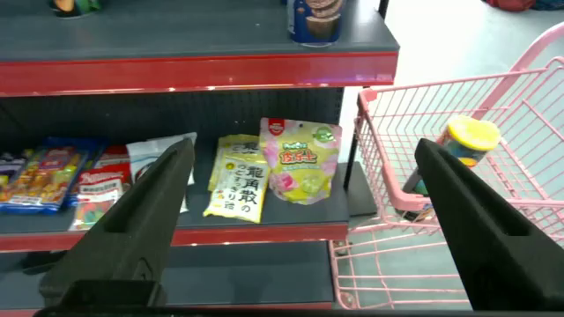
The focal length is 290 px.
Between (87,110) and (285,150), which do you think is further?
(87,110)

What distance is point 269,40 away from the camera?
0.365 metres

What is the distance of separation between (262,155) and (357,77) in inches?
17.64

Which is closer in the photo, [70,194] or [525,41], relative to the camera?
[70,194]

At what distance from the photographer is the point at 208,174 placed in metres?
0.752

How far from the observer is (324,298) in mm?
927

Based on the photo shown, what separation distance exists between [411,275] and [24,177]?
4.057ft

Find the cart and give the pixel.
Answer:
[365, 123]

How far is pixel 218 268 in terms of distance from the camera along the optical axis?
3.263ft

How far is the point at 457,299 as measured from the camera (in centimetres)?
101.9

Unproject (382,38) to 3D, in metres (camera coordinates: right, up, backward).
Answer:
(0.127, 0.152, -0.358)

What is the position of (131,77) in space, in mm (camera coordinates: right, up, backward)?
(-183, 101, -355)

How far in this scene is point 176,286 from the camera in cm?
96.3

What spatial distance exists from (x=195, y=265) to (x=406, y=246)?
0.803 meters

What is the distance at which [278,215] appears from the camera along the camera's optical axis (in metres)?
0.673

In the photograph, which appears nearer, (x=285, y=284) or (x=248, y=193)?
(x=248, y=193)

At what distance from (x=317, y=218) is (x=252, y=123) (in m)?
0.321

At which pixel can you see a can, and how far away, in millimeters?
(466, 140), 405 millimeters

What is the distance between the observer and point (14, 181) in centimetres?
71.7
